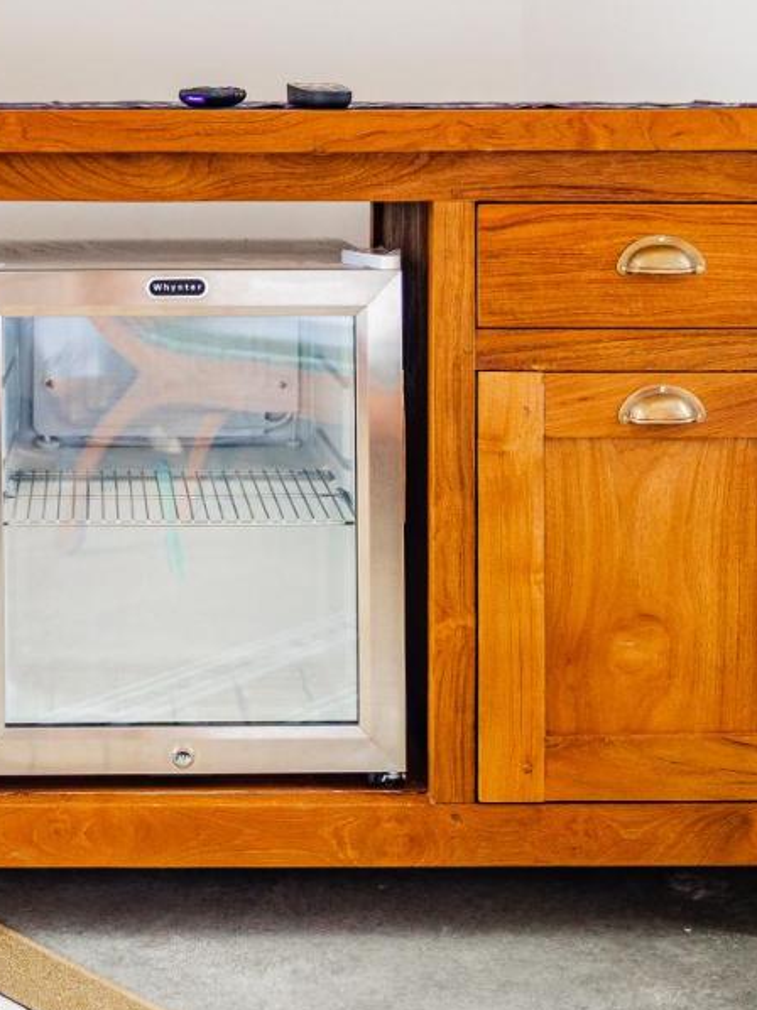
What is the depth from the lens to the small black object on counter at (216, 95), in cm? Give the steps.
Edges: (177, 97), (247, 97)
Real size parallel to the image plane ≈ 7.3 cm
Size in pixels = 247 - 177 = 70 px
Focal length ≈ 1630 px
Distance from the camera = focal length × real size / size in pixels = 1630 × 7.3 / 70 = 170.0 cm
